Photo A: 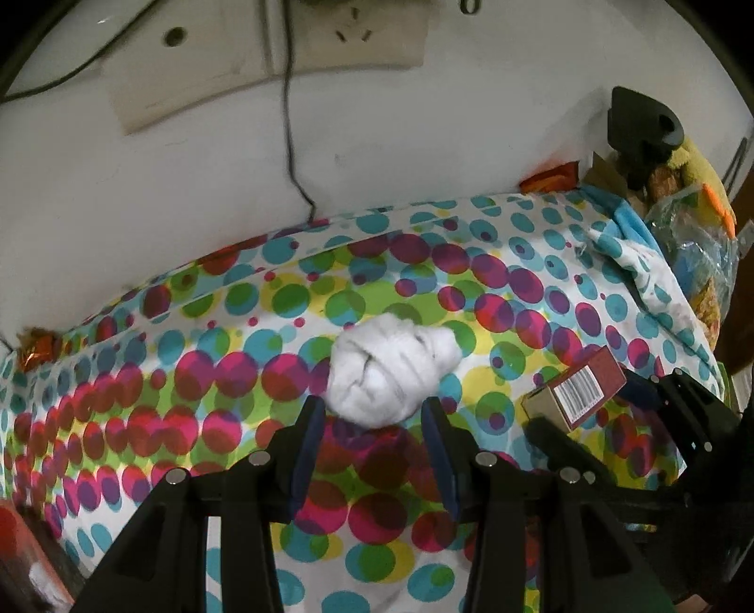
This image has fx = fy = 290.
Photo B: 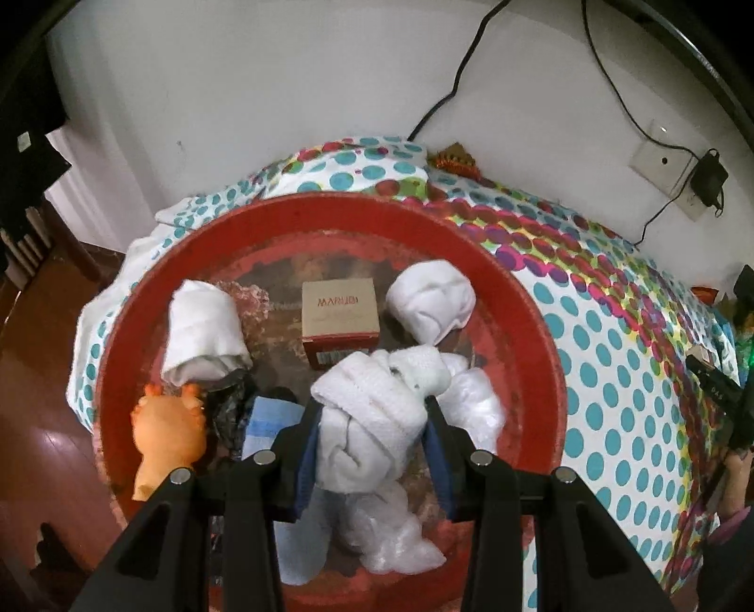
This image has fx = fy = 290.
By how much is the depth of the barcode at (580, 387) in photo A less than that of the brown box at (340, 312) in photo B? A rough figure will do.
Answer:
4 cm
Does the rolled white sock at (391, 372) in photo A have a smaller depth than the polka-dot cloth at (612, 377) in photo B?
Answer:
Yes
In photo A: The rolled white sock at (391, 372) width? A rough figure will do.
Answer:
5 cm
